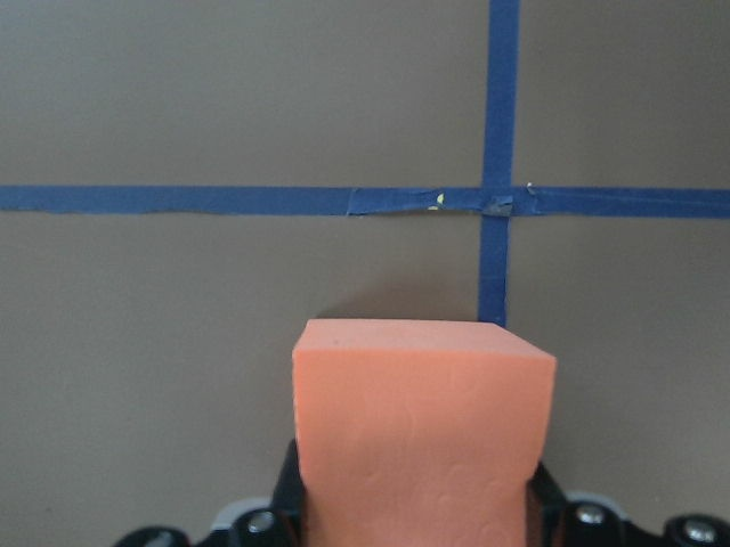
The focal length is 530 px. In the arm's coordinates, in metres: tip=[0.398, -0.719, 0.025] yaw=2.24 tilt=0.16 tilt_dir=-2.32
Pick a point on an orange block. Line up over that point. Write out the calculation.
Orange block: at (422, 415)
Spot straight below the gripper: (406, 465)
Offset right in the image ≈ 0.002 m
Offset up in the image ≈ 0.022 m
Image right, in the arm's axes = (cos(yaw), sin(yaw)) = (cos(2.24), sin(2.24)) = (-0.620, 0.784)
Image up, in the arm's axes = (-sin(yaw), cos(yaw)) = (-0.784, -0.620)
Move = offset right · image right + offset up · image up = 0.002 · (-0.620, 0.784) + 0.022 · (-0.784, -0.620) = (-0.018, -0.012) m
Goal = tip + move = (0.398, -0.719) + (-0.018, -0.012) = (0.380, -0.731) m
Distance to move = √((-0.018)² + (-0.012)²) = 0.022 m
Lined up to begin with (within 0.02 m)? 0.022 ≥ 0.02, so no
